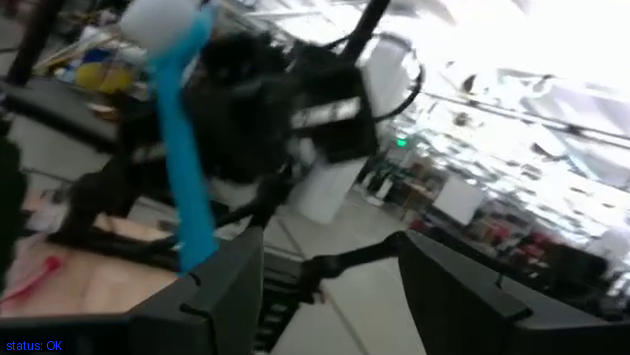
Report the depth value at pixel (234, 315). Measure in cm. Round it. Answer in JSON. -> {"answer_cm": 7}
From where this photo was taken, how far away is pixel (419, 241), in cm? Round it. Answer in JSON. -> {"answer_cm": 9}
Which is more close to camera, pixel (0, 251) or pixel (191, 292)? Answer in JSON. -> {"answer": "pixel (191, 292)"}
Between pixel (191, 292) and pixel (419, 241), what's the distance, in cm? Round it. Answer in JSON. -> {"answer_cm": 6}
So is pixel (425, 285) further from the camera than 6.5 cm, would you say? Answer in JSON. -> {"answer": true}
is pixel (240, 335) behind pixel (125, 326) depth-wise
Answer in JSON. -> {"answer": true}
